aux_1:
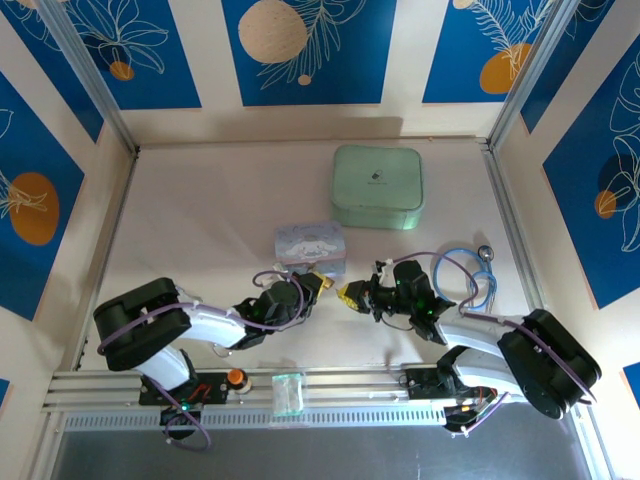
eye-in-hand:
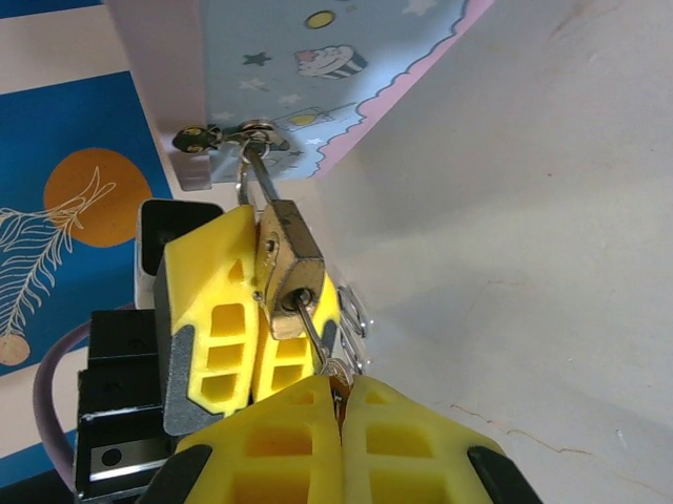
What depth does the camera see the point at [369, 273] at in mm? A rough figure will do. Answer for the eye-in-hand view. 286 mm.
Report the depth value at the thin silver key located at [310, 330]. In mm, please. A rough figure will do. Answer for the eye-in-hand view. 112 mm.
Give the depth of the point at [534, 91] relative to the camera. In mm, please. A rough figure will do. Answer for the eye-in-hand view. 112 mm.
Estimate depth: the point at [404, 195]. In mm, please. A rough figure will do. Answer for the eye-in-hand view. 202 mm.
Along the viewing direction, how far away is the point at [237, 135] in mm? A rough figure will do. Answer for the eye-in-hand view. 140 mm.
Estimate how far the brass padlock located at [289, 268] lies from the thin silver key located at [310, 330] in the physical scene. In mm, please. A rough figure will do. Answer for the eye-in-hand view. 22 mm.
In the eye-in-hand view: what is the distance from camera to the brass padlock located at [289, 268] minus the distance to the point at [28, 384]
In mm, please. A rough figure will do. -563 mm.
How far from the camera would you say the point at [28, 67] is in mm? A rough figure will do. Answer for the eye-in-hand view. 641 mm.
